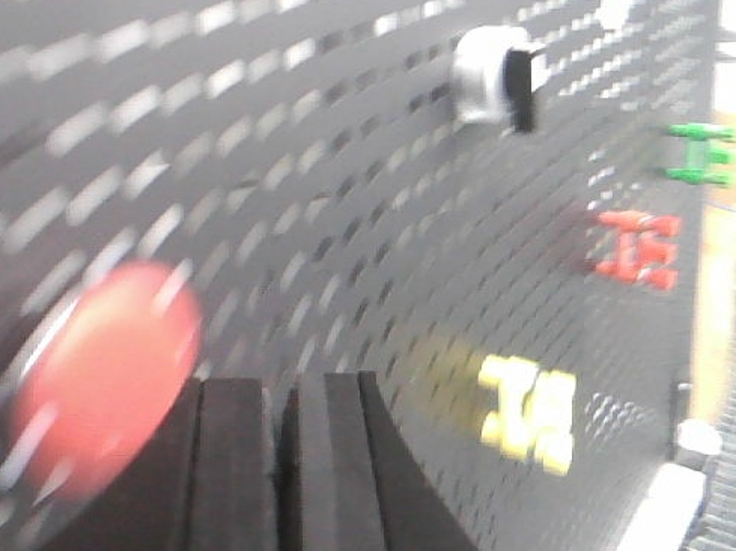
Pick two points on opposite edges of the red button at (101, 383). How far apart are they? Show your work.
Real span ≈ 6.1 cm
Edge pixels: (33, 482), (181, 271)
Apparent span = sqrt((181 - 33)^2 + (482 - 271)^2) = 258 px
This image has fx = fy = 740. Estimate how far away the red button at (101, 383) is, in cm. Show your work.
Distance = focal length * real span / apparent span = 740 * 6.1 / 258 = 17.5 cm
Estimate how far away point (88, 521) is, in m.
0.074
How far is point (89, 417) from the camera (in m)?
0.160
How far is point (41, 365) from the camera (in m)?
0.148
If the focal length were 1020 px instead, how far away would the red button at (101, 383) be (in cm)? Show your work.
Distance = focal length * real span / apparent span = 1020 * 6.1 / 258 = 24.1 cm
